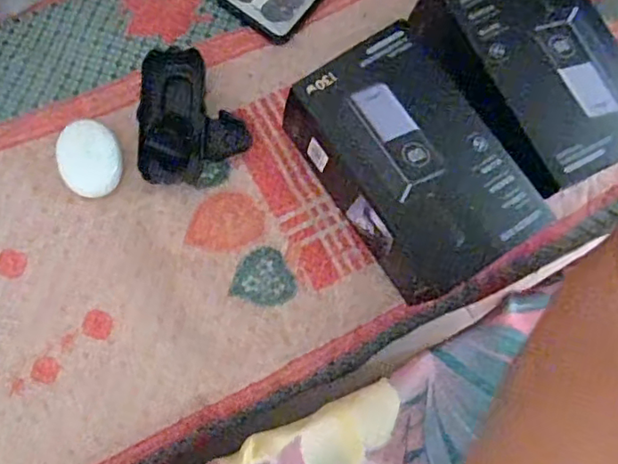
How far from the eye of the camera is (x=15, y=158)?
1.378 ft

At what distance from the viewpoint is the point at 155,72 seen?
45.2cm

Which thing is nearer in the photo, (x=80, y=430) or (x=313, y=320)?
(x=80, y=430)

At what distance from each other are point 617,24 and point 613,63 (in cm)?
12.2

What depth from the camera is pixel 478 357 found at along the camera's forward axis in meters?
0.428

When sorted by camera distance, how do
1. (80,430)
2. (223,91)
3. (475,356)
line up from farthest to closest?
(223,91) → (475,356) → (80,430)

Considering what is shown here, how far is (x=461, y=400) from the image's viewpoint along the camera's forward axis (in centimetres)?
42.2

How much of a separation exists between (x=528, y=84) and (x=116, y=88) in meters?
0.321

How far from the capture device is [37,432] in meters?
0.381

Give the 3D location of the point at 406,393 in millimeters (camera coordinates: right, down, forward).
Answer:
(69, 117, 415)

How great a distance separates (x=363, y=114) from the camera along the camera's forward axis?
406 millimetres

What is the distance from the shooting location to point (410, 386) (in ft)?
1.372

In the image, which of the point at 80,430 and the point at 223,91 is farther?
the point at 223,91

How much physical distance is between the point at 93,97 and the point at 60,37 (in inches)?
2.43

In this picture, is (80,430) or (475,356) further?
(475,356)

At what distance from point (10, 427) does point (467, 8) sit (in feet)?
1.476

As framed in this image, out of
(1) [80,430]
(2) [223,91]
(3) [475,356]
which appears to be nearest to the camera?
(1) [80,430]

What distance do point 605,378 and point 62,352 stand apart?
339 millimetres

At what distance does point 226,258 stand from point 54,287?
0.438 ft

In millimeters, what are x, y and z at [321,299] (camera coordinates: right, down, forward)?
(8, 54, 448)

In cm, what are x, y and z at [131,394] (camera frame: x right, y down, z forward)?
(-13.2, 12.1, 40.1)

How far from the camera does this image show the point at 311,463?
0.405 m

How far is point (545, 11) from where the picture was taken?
0.444 m
